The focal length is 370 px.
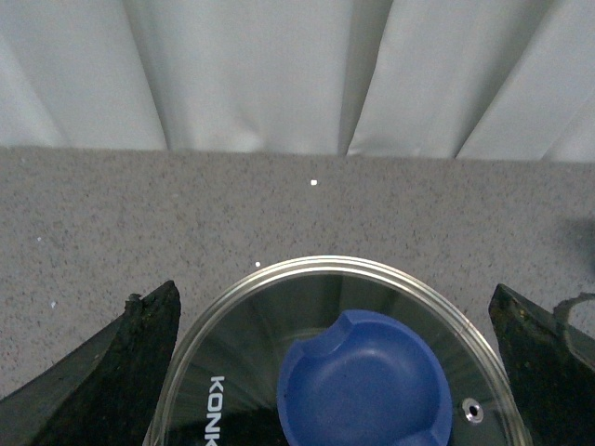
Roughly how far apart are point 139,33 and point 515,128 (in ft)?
1.216

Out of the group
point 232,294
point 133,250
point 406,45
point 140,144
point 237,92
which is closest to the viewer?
point 232,294

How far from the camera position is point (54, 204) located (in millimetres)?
345

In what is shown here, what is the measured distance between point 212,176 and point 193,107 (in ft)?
0.231

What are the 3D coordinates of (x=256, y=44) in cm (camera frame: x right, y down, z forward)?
(-3.4, -15.3, 30.6)

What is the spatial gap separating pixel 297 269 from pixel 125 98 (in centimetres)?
26.0

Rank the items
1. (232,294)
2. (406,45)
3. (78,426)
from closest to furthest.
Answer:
(78,426), (232,294), (406,45)

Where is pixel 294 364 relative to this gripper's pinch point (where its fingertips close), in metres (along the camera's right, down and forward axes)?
(-0.011, 0.028, 0.026)

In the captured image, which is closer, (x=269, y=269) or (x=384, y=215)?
(x=269, y=269)

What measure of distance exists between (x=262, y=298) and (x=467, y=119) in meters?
0.309

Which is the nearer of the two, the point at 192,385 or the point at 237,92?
the point at 192,385

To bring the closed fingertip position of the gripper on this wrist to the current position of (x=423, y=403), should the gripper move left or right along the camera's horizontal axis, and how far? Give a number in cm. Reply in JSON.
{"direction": "right", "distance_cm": 3.2}

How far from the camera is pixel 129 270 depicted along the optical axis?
30.6cm

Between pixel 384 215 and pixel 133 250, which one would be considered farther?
pixel 384 215

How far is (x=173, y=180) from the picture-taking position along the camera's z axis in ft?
1.220

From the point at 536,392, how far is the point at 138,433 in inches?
3.54

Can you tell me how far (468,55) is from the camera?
32.3 centimetres

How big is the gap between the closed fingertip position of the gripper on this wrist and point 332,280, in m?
0.107

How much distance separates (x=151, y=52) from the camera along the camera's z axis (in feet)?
1.069

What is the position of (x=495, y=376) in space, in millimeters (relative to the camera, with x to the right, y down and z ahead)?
(88, 66, 164)

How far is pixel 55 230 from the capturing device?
12.90 inches

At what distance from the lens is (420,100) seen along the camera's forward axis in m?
0.349

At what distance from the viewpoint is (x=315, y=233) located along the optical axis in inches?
13.42

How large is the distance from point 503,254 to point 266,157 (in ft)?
0.829

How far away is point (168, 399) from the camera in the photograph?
6.19 inches

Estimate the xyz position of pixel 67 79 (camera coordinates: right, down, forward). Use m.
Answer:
(-0.205, -0.134, 0.328)

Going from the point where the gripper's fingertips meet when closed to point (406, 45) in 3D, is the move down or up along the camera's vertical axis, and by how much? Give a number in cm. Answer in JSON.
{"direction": "up", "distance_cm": 16.5}
